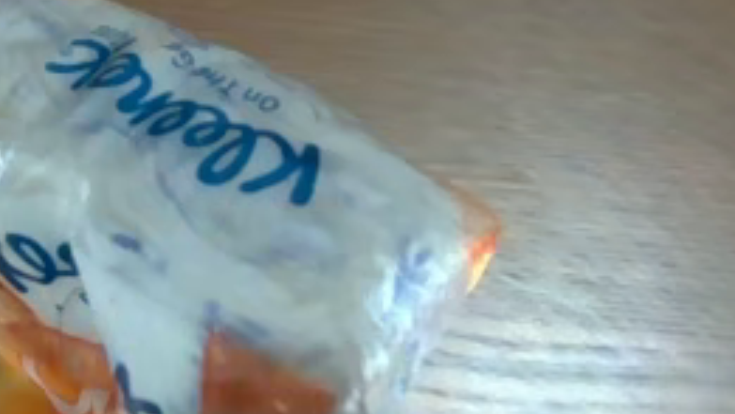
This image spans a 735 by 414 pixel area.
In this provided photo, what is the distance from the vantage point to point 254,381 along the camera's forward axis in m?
0.074

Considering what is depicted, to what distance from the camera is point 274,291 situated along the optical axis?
77 millimetres

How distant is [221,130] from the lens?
87 millimetres

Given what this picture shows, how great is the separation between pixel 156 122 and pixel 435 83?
0.146 meters

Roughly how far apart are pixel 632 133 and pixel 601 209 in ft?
0.072

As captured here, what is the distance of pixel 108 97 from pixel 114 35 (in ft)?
0.035

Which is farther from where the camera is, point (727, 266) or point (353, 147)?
point (727, 266)

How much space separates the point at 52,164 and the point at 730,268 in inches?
8.79

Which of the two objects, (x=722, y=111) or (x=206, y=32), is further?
(x=722, y=111)

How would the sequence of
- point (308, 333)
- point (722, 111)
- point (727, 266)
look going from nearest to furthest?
point (308, 333), point (722, 111), point (727, 266)

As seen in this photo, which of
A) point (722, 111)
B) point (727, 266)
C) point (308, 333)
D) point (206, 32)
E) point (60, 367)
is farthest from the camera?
point (727, 266)

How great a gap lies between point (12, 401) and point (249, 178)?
47 mm

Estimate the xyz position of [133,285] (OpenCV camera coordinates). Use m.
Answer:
(-0.021, 0.007, 0.079)

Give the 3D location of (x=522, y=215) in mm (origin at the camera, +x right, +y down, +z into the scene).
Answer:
(39, 2, 249)

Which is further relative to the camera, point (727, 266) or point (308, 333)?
point (727, 266)

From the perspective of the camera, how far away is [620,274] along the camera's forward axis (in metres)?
0.263

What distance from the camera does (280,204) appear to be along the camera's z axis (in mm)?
82

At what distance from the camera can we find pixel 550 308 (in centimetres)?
26.4

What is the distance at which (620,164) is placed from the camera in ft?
0.810

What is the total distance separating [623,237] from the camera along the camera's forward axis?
0.258m

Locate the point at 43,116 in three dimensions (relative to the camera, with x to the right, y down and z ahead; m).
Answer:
(-0.033, -0.009, 0.089)

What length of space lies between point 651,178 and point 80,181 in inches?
7.62

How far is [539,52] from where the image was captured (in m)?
0.228
